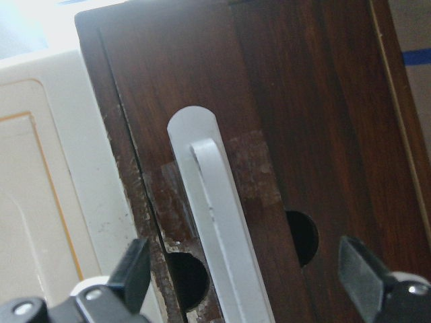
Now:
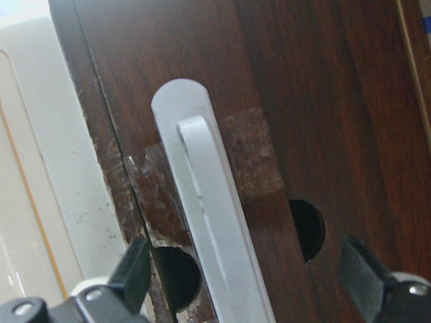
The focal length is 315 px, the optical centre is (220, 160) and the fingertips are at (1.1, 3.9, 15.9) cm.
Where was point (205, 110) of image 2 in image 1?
[213, 132]
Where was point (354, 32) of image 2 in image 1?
[342, 65]
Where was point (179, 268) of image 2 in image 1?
[189, 271]
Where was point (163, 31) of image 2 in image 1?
[178, 65]
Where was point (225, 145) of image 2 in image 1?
[230, 163]
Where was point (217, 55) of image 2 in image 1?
[224, 85]
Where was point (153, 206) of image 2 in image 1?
[167, 216]
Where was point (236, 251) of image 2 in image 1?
[242, 256]
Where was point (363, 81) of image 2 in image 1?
[350, 107]
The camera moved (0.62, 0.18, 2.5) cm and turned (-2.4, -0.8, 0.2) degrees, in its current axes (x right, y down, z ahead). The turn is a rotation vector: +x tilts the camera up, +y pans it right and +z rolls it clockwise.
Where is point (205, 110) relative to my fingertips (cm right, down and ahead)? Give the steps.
Same point in image 1: (213, 132)
Lens distortion: small
Corrected for the turn = (213, 132) rotated by (2.4, 0.8, -0.2) degrees = (217, 119)
Parallax in x = 217 - 205 = 12 px
Pixels from centre = 217 - 220 = -3 px
Depth = (focal length × move right - pixels from centre × move ahead) / parallax = (315 × 0.62 - (-3) × 2.5) / 12 = (195.3 - (-7.5)) / 12 = 202.8 / 12 = 16.9 cm
Right of the camera = (x - centre x) × depth / focal length = (205 - 220) × 16.9 / 315 = -0.8 cm
Down from the camera = (y - centre y) × depth / focal length = (110 - 160) × 16.9 / 315 = -2.7 cm
From the fingertips = (right, down, depth) - fingertips = (-0.8, -2.7, 16.9) - (1.1, 3.9, 15.9) = (-1.9, -6.6, 1.0) cm
Would closing now pinch that exact spot? no
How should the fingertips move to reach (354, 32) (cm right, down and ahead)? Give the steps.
Same point in image 1: (342, 65)
Lens distortion: small
Corrected for the turn = (342, 65) rotated by (2.4, 0.8, -0.2) degrees = (348, 49)
Parallax in y = 49 - 32 = 17 px
Pixels from centre = 49 - 160 = -111 px
Depth = (focal length × move down - pixels from centre × move ahead) / parallax = (315 × 0.18 - (-111) × 2.5) / 17 = (56.7 - (-277.5)) / 17 = 334.2 / 17 = 19.7 cm
Right of the camera = (x - centre x) × depth / focal length = (354 - 220) × 19.7 / 315 = 8.4 cm
Down from the camera = (y - centre y) × depth / focal length = (32 - 160) × 19.7 / 315 = -8.0 cm
From the fingertips = (right, down, depth) - fingertips = (8.4, -8.0, 19.7) - (1.1, 3.9, 15.9) = (7.3, -11.9, 3.8) cm
Would closing now pinch that exact spot? no
